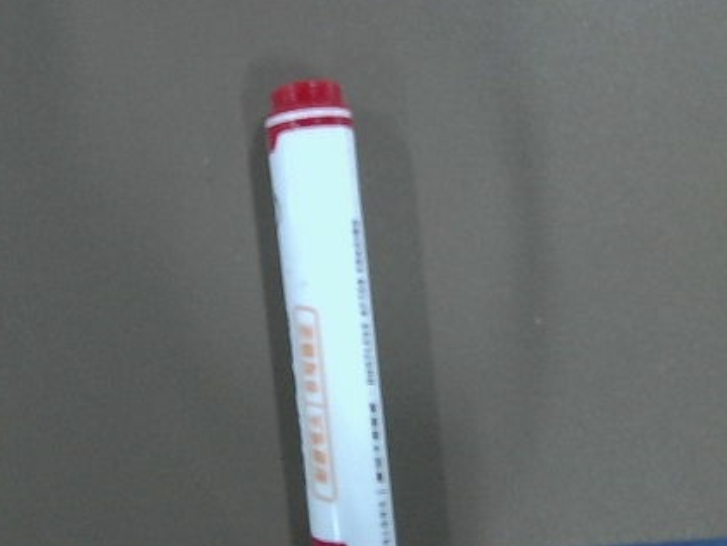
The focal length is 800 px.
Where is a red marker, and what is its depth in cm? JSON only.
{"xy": [339, 432], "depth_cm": 13.7}
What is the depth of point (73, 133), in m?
0.152
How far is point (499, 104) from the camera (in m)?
0.150
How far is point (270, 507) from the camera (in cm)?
15.3
